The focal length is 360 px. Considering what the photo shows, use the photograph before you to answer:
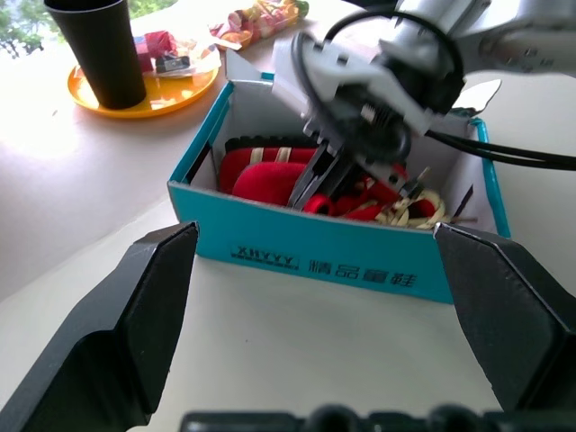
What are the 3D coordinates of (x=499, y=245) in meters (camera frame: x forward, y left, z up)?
(0.078, -0.047, -0.006)

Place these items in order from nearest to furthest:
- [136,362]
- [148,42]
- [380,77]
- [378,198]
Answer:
[136,362] → [380,77] → [378,198] → [148,42]

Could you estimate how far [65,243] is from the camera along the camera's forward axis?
0.291 metres

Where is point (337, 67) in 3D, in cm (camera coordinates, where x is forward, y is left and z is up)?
(18.5, -2.6, 7.9)

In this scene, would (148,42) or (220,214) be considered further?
(148,42)

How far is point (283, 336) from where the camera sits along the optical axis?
9.54 inches

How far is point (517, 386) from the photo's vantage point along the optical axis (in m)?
0.068

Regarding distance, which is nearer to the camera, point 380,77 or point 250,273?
point 380,77

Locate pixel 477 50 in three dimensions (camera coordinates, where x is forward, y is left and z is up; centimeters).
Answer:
(21.1, -11.5, 10.1)

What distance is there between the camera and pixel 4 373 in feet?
0.743

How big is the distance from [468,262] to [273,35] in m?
0.496

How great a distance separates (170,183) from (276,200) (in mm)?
79

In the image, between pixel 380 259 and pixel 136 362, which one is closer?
pixel 136 362

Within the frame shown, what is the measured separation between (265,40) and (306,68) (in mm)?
359

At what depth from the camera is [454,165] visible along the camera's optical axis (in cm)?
29.4

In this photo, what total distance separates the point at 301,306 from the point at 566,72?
0.223 meters

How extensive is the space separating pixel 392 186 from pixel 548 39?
11.6cm

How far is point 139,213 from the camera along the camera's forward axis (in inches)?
12.14

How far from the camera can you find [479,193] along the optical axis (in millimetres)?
243

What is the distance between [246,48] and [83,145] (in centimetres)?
24.8

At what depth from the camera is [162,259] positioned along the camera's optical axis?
0.076 meters

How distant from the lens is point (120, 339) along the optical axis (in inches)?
2.37

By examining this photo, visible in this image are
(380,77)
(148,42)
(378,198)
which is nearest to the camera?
(380,77)
